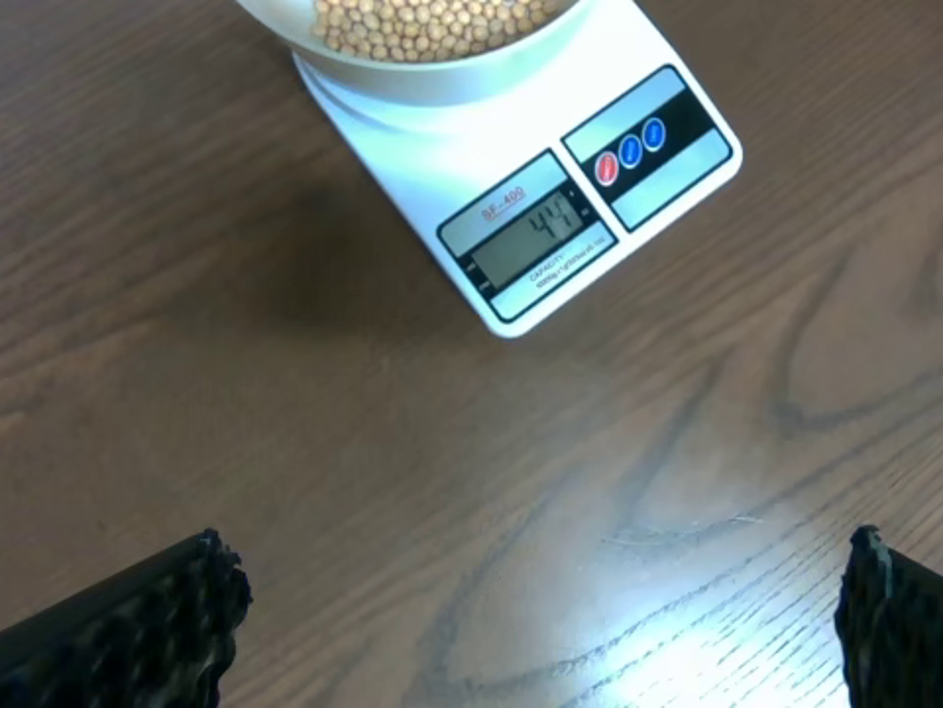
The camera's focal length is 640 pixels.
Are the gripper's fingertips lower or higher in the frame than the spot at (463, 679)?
Higher.
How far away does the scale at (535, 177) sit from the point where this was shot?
298 mm.
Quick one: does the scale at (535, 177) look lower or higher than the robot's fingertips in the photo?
Higher.
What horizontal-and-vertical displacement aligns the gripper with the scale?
6 mm left, 15 mm up.
